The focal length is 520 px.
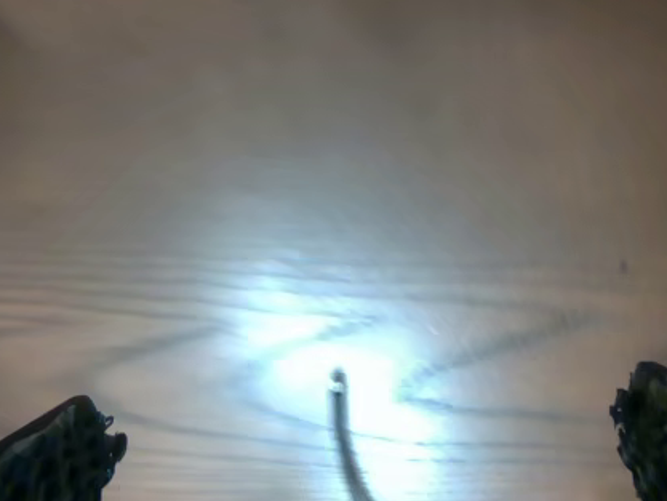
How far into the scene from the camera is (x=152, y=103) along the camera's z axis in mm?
254

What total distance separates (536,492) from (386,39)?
26.5 cm

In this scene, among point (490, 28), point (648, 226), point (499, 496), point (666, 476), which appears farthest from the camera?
point (499, 496)

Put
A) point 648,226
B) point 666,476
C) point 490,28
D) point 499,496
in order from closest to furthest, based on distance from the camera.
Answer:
point 666,476 → point 490,28 → point 648,226 → point 499,496

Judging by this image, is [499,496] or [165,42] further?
[499,496]

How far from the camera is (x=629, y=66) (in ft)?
0.76

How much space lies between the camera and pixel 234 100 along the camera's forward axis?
25.0cm

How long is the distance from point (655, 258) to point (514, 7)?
142 millimetres

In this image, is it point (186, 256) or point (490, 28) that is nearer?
point (490, 28)

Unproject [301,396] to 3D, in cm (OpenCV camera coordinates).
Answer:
(-1.8, 8.2, 29.6)

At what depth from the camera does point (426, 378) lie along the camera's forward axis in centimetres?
28.6

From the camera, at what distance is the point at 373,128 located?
0.817ft

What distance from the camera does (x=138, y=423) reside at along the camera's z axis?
0.31m

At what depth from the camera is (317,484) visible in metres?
0.31

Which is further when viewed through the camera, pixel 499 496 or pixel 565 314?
pixel 499 496

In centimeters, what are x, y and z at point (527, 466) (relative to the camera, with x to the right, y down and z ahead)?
(11.2, 12.4, 29.8)

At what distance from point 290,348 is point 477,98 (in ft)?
0.53

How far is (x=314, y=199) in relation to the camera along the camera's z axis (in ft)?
0.86

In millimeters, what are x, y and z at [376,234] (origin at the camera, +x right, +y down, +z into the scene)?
(22, -8, 264)

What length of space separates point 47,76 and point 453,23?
0.20 metres

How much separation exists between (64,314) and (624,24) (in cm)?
31.9

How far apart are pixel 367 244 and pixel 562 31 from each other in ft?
0.44

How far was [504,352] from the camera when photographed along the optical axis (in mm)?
278
